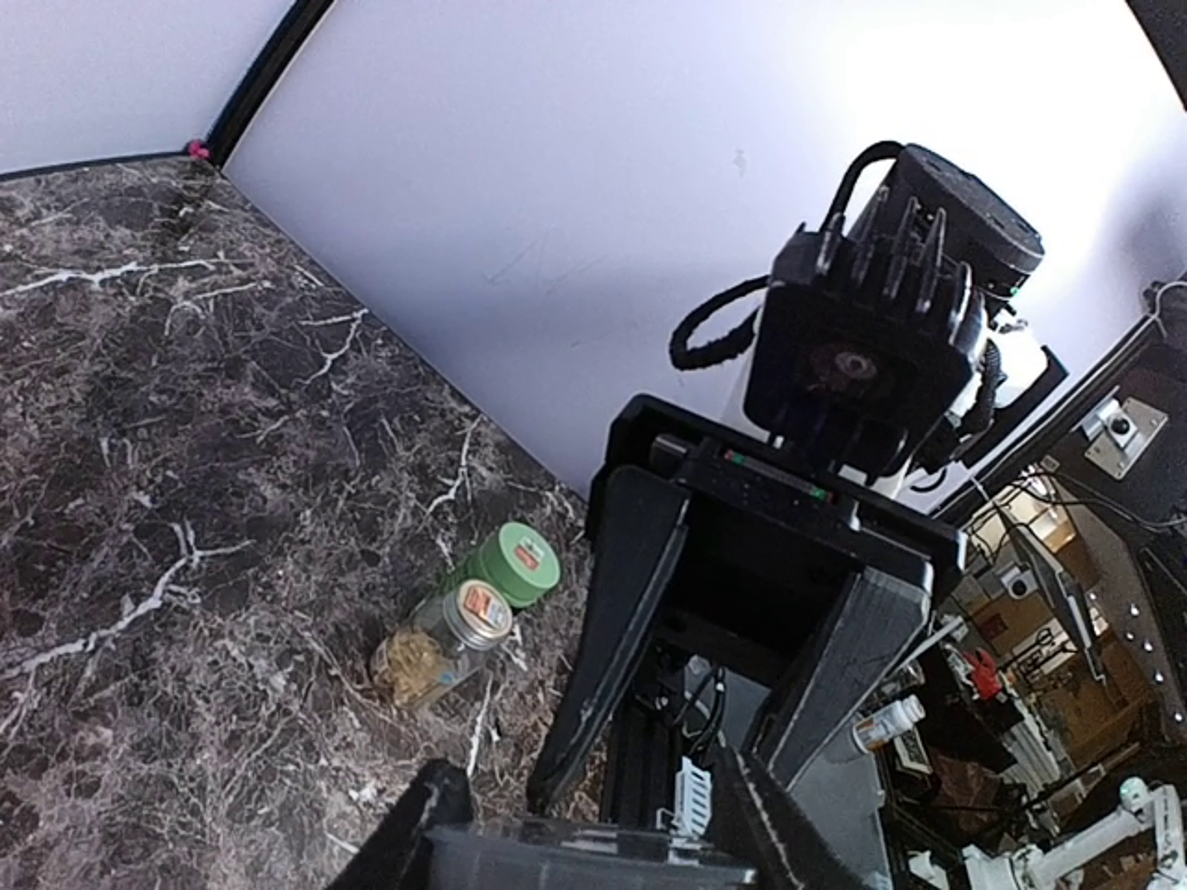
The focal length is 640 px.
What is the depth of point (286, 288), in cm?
57.5
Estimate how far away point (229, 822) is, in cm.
24.1
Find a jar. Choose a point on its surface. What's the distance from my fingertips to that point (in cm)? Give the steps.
Where the fingertips would meet: at (593, 784), depth ≈ 9.2 cm
Jar: at (459, 625), depth ≈ 33.3 cm
Ahead = object depth - fingertip depth = 33.3 - 9.2 = 24.1 cm
Right of the fingertips ≈ -6.7 cm
Down from the fingertips ≈ 4.3 cm
Total distance = √(ahead² + right² + down²) = √(24.1² + (-6.7)² + 4.3²) = 25.4 cm
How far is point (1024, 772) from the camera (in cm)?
292.4
